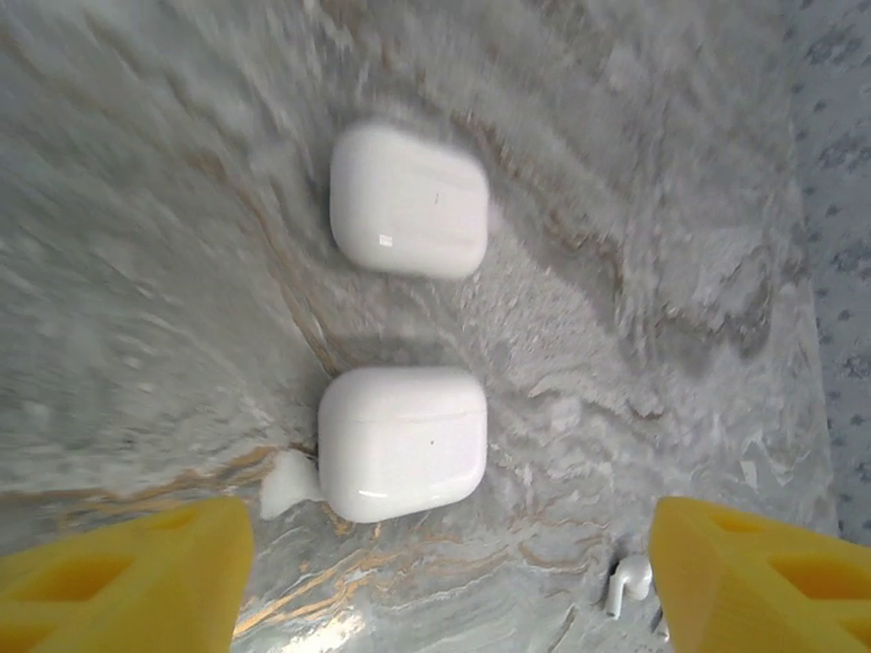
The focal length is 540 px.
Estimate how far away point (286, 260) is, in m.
0.156
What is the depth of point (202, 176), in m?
0.141
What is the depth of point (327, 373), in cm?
16.2
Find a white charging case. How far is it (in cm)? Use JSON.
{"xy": [400, 429], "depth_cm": 15.3}
